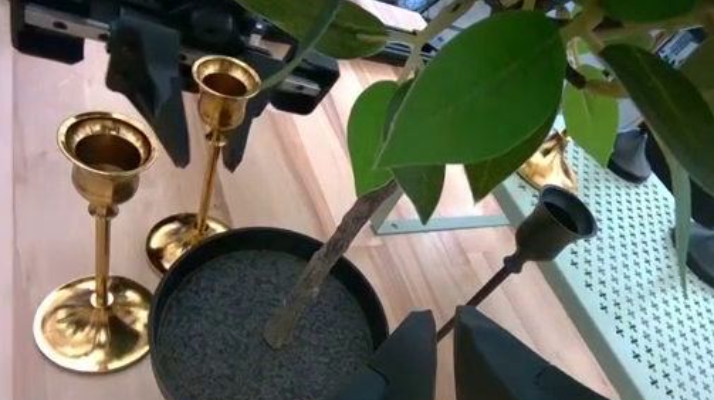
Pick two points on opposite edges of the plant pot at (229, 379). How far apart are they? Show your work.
True span ≈ 12.1 cm
Opposite edges: (149, 324), (386, 324)
Span in the image = 386 − 149 = 237 px
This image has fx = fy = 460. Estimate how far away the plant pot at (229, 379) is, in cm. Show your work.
Depth = focal length × true span / span in the image = 460 × 12.1 / 237 = 23.5 cm
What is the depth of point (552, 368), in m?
0.074
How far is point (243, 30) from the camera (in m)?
0.289
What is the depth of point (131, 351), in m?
0.281
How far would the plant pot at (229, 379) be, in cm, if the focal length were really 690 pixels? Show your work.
Depth = focal length × true span / span in the image = 690 × 12.1 / 237 = 35.2 cm
